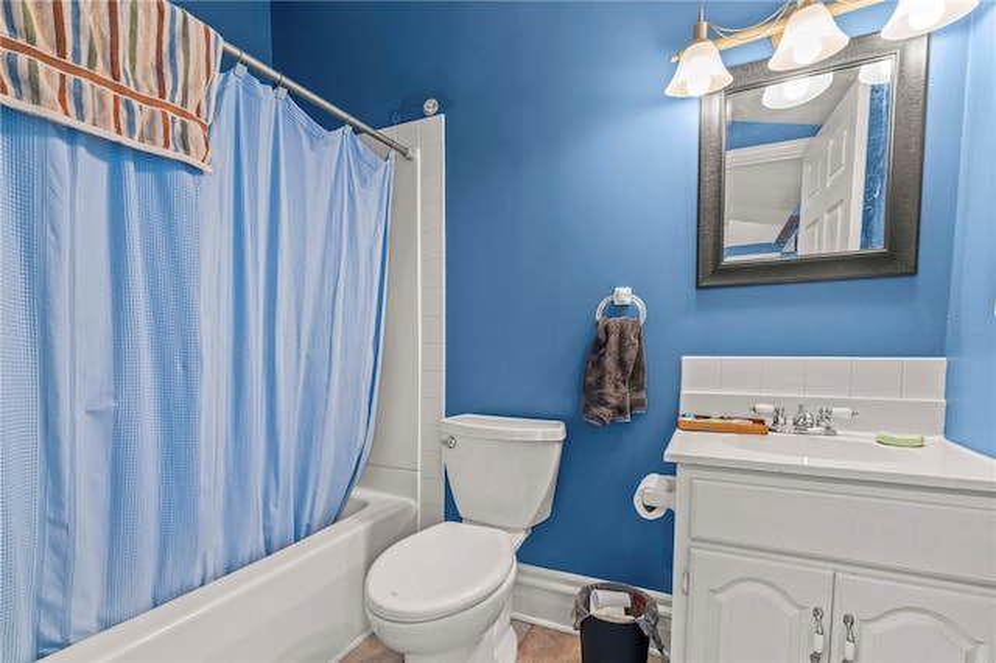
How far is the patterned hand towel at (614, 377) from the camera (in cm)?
141.8
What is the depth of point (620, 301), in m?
1.454
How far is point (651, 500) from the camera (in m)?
1.206
